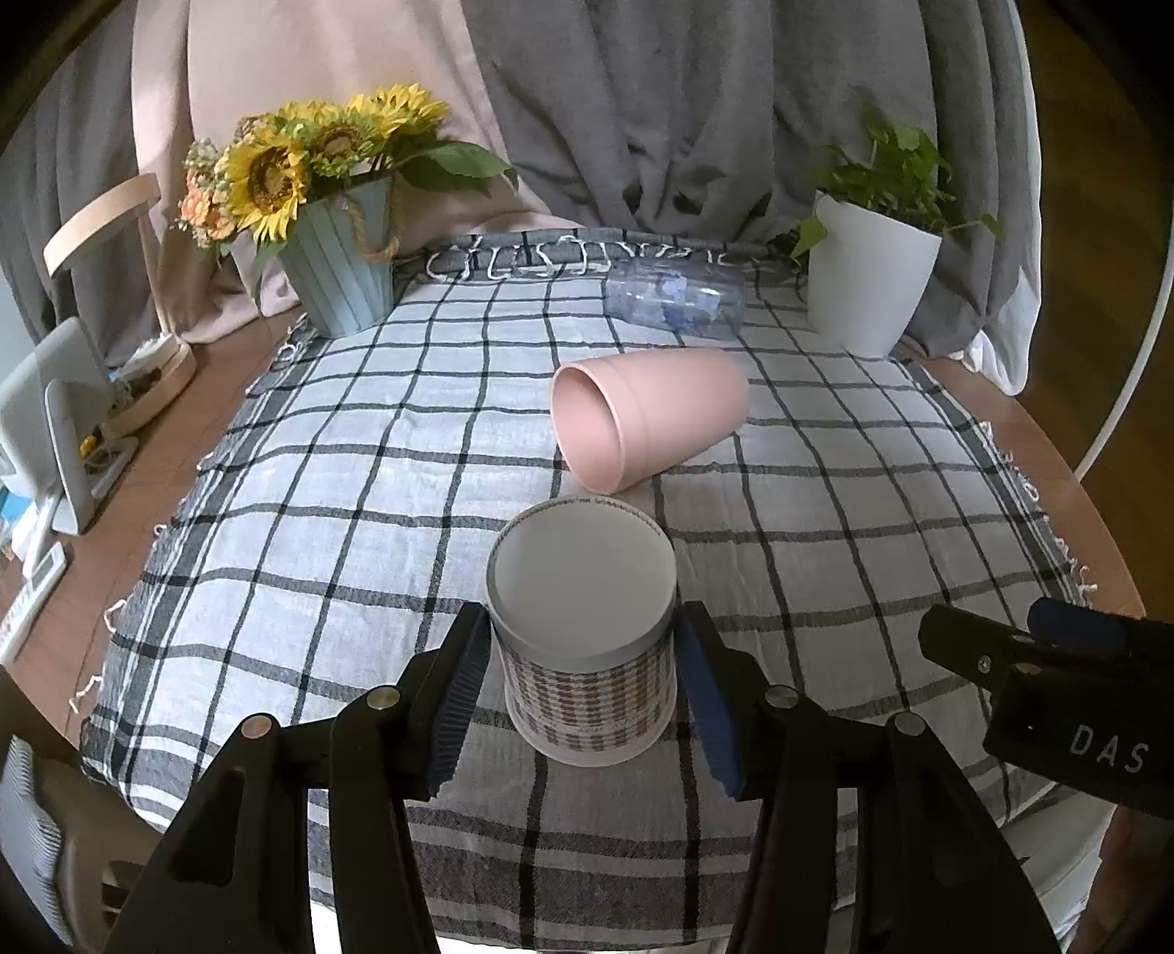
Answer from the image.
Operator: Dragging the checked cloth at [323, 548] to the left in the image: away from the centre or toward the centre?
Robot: away from the centre
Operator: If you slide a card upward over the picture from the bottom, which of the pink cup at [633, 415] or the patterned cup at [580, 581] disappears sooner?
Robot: the patterned cup
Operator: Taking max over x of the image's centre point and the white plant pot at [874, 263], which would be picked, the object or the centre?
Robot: the object
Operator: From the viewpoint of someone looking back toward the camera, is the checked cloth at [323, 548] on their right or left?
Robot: right
